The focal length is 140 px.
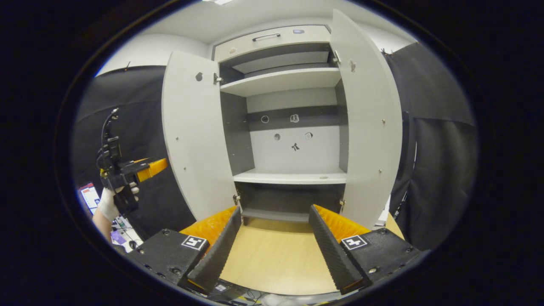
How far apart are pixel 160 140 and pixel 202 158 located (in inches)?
28.51

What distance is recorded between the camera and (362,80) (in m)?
0.207

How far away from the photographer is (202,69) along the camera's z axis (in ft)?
1.184

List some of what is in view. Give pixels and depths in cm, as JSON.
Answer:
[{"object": "pale wooden desk", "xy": [276, 259], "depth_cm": 49.5}, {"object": "double-door shoe cabinet", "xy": [293, 140], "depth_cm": 73.6}]

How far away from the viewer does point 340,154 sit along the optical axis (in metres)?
0.654

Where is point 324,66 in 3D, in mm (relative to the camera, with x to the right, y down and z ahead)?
(283, -558, 558)

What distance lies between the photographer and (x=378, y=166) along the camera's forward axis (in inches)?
8.33

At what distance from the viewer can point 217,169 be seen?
509 millimetres

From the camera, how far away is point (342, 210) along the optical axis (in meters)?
0.474

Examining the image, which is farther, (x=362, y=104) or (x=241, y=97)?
(x=241, y=97)

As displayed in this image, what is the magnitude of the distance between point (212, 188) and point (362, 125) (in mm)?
549

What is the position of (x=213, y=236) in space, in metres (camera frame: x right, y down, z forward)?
(-0.047, 0.071, 0.082)

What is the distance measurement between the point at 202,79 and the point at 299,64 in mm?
532

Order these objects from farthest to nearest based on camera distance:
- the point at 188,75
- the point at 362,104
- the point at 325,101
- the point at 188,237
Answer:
the point at 325,101, the point at 188,75, the point at 362,104, the point at 188,237

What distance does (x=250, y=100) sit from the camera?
2.347 feet

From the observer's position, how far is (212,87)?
0.435 m

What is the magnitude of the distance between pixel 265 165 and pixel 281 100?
1.445 feet

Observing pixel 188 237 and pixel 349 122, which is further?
pixel 349 122
